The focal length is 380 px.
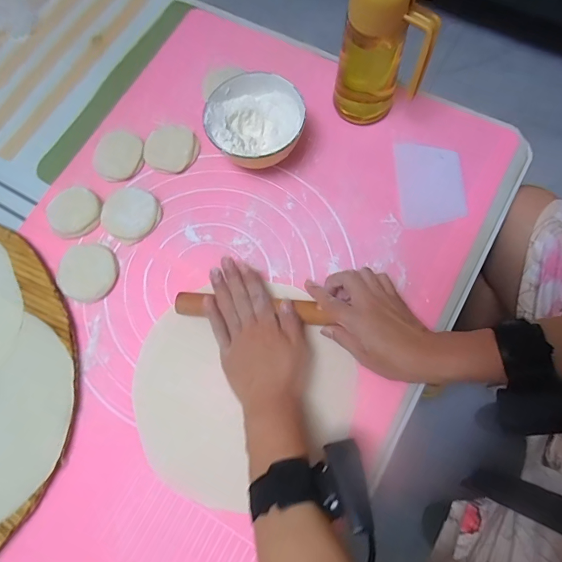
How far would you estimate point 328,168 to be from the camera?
0.49m

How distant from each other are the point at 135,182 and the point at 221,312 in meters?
0.22

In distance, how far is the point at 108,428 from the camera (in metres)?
0.42

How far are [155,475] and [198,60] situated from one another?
0.54 meters

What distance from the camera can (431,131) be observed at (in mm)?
491

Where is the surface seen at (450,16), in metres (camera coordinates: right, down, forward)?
(0.467, -0.728, 1.050)

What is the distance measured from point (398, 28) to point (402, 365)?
1.094 feet

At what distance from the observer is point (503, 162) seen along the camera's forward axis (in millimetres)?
484

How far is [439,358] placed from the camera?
0.35 meters

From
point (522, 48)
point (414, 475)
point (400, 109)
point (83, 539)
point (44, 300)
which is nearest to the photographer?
point (83, 539)

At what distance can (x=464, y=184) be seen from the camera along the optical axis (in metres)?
0.48

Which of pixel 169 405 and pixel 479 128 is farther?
pixel 479 128

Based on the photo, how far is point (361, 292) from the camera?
0.38 metres

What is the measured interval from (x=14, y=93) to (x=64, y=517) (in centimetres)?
60.6

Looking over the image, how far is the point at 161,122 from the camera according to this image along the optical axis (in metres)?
0.53

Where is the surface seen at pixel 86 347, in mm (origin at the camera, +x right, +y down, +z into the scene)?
(-225, 77, 442)

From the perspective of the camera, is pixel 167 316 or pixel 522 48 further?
pixel 522 48

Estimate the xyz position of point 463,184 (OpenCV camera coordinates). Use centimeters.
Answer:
(23.0, -12.1, 48.1)

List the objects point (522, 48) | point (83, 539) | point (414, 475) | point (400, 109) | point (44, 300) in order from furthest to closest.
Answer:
point (522, 48), point (414, 475), point (400, 109), point (44, 300), point (83, 539)

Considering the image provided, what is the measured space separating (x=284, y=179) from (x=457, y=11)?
919 mm

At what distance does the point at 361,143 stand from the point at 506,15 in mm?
838

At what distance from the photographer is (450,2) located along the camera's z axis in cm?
100.0

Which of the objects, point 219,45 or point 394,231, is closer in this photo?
point 394,231
